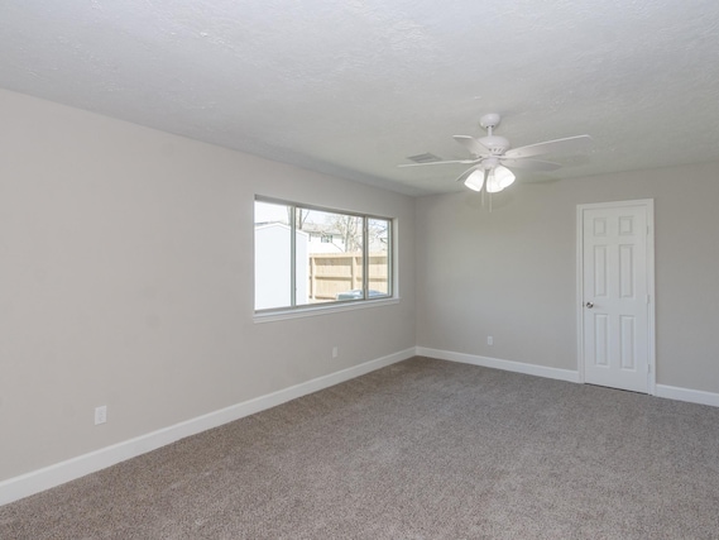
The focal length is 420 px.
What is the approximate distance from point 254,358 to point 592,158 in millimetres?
3710

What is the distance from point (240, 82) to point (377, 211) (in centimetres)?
323

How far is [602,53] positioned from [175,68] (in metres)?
2.14

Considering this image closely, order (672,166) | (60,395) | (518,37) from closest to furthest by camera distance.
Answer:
(518,37)
(60,395)
(672,166)

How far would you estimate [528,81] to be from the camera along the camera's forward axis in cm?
232

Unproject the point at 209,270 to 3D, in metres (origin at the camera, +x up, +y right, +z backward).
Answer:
(0.00, -1.27, -3.63)

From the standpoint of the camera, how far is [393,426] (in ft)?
11.8

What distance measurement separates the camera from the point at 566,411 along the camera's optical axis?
12.8ft

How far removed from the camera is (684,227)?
4195 millimetres

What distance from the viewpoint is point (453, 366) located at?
559cm

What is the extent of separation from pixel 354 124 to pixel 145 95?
1.34 m

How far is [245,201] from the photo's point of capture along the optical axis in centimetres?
392

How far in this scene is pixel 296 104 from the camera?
2705 millimetres

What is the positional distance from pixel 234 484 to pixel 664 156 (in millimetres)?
4509

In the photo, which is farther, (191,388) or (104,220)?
(191,388)

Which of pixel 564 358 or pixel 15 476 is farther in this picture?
pixel 564 358

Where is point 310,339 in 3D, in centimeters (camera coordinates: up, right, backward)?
(-74, -52, -456)

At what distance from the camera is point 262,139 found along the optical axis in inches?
137

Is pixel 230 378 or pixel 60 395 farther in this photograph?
pixel 230 378

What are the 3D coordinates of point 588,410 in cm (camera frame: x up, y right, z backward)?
(-133, 217, -394)

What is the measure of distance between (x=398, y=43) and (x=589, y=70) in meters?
1.05

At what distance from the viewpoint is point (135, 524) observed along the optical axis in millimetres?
2311

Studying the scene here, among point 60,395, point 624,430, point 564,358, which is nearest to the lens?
point 60,395
